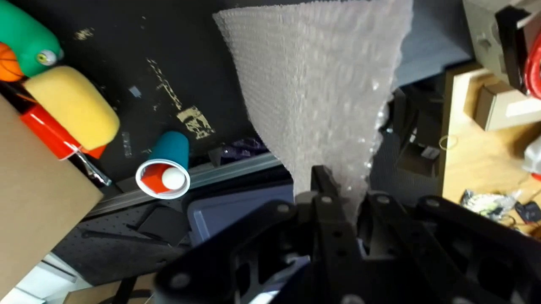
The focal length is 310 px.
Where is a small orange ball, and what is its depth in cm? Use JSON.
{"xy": [8, 63], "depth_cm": 50.9}
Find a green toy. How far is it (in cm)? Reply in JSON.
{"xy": [31, 36], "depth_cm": 48.9}
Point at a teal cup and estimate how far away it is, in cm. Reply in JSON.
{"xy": [173, 147], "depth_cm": 61.8}
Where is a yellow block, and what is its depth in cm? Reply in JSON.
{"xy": [71, 105], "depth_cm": 53.6}
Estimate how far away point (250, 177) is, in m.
0.745
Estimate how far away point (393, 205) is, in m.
0.124
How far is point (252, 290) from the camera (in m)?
0.105
